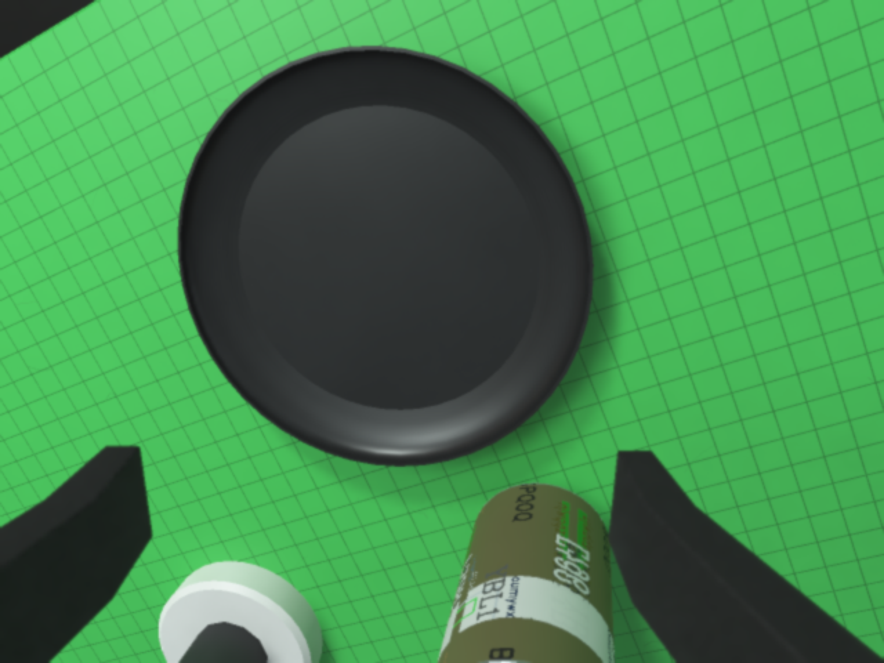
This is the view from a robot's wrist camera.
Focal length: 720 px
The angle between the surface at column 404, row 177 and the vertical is 90 deg.
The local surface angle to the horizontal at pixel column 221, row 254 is 20 deg.
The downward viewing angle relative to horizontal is 68 deg.
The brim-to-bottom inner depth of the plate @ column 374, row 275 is 0.5 in.
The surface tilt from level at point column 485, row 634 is 90 deg.
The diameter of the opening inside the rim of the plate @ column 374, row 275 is 7.1 in.
